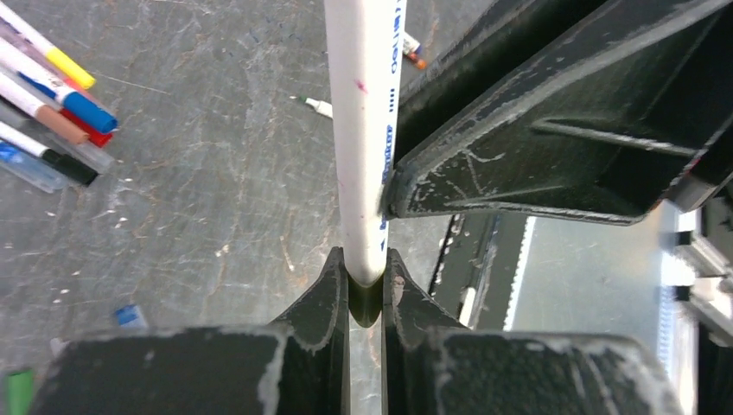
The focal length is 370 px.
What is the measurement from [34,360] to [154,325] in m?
0.070

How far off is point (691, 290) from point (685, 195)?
0.765 m

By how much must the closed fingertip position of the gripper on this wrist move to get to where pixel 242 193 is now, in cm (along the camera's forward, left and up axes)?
(18.4, 11.4, 3.2)

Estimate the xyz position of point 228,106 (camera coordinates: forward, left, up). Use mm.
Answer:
(340, 131, 93)

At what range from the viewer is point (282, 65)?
0.374 m

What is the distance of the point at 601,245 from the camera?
588 mm

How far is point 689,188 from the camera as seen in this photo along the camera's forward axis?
0.353ft

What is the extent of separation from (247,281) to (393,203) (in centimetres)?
26.9

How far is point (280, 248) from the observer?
1.117ft

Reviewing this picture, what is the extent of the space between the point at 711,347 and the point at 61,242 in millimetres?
999

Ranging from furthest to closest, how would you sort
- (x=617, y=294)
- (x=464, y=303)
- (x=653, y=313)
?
(x=653, y=313), (x=617, y=294), (x=464, y=303)

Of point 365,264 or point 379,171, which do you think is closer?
point 379,171

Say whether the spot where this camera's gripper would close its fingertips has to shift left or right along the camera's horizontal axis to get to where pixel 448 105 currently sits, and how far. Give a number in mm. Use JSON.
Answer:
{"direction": "right", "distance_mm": 20}

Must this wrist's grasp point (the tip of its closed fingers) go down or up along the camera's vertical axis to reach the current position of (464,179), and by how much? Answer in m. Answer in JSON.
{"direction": "up", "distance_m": 0.025}

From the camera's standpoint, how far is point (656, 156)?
101 mm

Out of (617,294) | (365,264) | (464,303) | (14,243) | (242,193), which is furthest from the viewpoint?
(617,294)

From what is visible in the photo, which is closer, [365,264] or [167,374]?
[167,374]

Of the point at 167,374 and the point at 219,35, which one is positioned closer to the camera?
the point at 167,374

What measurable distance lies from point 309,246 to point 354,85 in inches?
11.95

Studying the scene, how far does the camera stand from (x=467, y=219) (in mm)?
460

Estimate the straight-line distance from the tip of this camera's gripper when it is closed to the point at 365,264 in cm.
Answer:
4.8

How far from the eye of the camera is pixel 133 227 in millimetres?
287

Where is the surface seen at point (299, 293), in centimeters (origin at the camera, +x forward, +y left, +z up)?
(34.2, 6.7, -7.7)

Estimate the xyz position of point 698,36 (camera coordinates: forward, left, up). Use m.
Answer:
(0.087, -0.077, 0.041)

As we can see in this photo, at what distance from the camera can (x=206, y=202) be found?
31.6 centimetres

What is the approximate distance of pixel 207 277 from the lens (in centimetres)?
30.6
